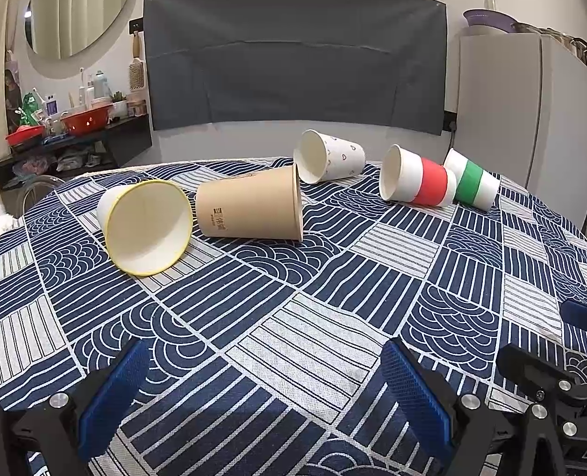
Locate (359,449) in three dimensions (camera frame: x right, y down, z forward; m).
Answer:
(0.034, 0.096, 0.104)

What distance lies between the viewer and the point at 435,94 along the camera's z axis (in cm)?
96.7

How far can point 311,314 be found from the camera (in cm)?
18.2

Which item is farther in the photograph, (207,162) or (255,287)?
(207,162)

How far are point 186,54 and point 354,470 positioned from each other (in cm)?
115.4

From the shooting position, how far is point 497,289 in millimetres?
211

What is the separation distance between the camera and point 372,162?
20.71 inches

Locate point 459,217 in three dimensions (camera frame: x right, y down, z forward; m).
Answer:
(0.222, -0.031, 0.339)

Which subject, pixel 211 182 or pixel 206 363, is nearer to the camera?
pixel 206 363

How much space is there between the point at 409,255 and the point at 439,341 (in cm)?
10.2

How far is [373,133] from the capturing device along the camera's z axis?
1.048 meters

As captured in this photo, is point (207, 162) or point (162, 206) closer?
point (162, 206)

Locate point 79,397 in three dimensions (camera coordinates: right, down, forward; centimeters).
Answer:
(-6.1, 4.6, 5.6)

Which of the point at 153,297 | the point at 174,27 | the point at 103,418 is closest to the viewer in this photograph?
the point at 103,418

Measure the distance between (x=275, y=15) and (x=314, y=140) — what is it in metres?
0.789

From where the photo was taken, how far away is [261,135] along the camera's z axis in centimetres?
102.5

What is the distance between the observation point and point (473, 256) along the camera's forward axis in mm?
256

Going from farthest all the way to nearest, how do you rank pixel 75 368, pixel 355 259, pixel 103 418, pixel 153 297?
1. pixel 355 259
2. pixel 153 297
3. pixel 75 368
4. pixel 103 418

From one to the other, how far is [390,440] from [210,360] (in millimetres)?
106

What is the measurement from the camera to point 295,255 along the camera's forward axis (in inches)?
9.48

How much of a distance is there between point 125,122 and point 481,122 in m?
1.266

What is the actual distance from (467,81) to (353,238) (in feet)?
3.639

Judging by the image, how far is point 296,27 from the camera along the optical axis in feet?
2.719
